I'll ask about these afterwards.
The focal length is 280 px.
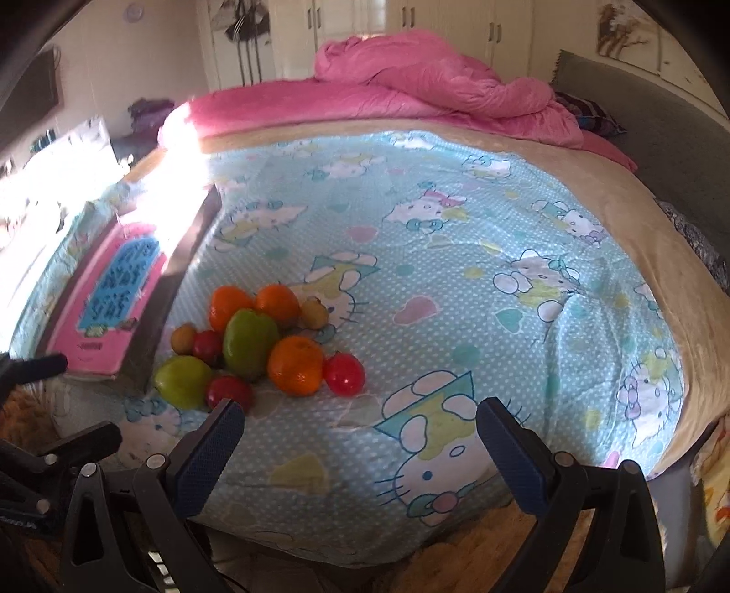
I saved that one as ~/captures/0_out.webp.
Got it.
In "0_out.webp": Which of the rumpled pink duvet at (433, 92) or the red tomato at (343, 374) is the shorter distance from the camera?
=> the red tomato
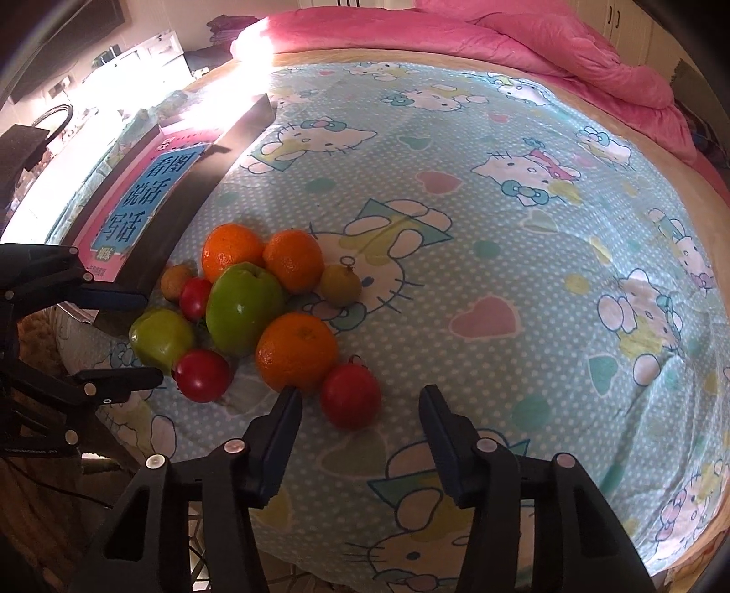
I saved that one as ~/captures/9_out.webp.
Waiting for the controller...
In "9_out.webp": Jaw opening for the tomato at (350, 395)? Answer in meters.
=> 0.027 m
